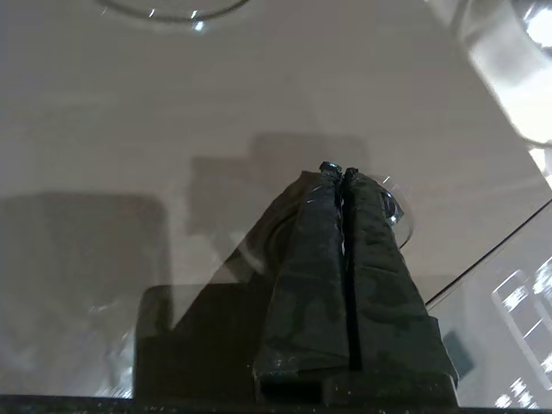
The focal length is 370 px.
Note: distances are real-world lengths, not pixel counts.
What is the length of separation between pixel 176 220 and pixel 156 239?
0.011 m

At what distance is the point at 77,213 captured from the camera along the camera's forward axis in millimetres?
154

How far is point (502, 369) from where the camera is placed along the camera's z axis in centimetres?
15.0

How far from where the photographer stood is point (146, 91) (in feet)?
0.576

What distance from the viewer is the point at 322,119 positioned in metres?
0.183

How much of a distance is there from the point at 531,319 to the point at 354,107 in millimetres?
127

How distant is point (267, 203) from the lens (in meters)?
0.164

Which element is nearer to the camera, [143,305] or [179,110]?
[143,305]

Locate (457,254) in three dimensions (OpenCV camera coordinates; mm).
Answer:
(83, 22, 166)

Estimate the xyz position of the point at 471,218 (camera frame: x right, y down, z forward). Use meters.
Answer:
(0.093, 0.006, 0.172)

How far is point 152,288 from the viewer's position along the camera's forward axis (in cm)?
14.7

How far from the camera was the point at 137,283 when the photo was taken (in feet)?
0.484

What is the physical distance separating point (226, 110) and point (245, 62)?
2.8cm

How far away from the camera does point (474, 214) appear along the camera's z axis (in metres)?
0.173

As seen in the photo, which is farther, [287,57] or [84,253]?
[287,57]

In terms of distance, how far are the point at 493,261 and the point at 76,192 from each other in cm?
18.2

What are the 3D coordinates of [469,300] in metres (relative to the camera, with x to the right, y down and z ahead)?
(0.085, 0.041, 0.158)

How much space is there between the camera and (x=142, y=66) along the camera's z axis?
0.584 feet

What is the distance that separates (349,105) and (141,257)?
120 mm

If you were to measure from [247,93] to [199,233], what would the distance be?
0.237 feet
